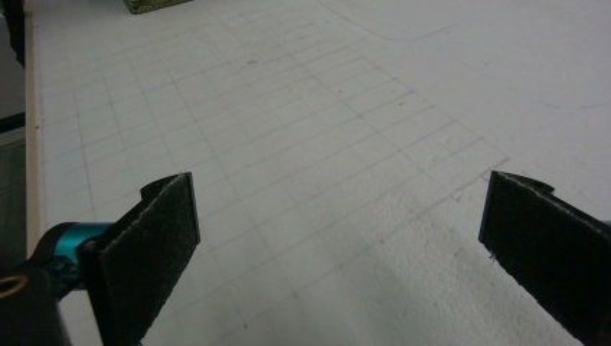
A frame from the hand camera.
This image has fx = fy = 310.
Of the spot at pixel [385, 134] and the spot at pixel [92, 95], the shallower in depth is the spot at pixel [385, 134].
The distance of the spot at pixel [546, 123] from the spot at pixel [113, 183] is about 0.269 m.
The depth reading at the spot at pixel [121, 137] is 0.209 m.
